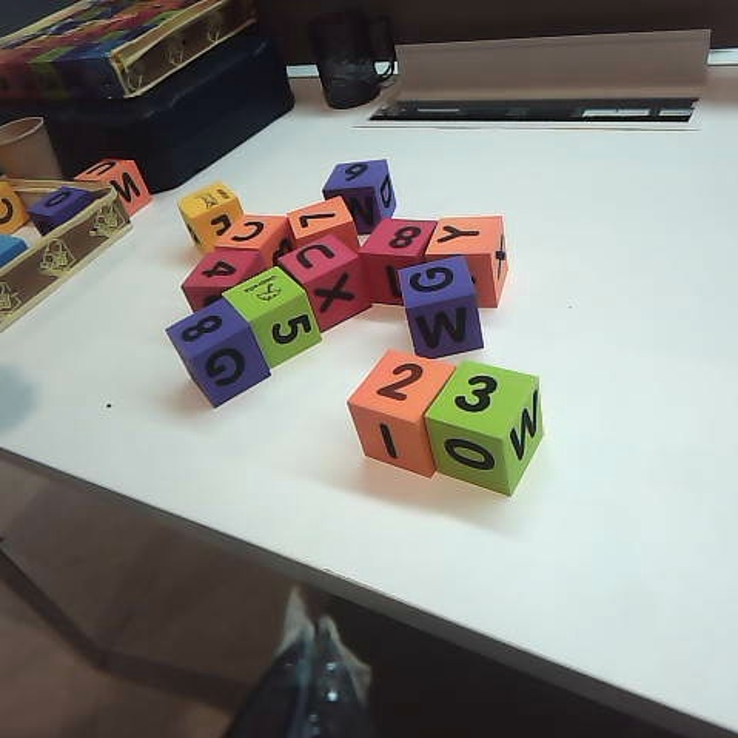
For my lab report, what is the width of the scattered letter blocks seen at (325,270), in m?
My estimate is 0.05 m.

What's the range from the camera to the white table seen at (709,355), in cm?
Around 46 cm.

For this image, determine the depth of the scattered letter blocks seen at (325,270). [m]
The scattered letter blocks seen at (325,270) sits about 0.54 m away.

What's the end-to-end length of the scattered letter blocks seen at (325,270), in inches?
Best guess, 3 in.

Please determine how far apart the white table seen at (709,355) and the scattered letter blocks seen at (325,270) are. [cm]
They're about 28 cm apart.

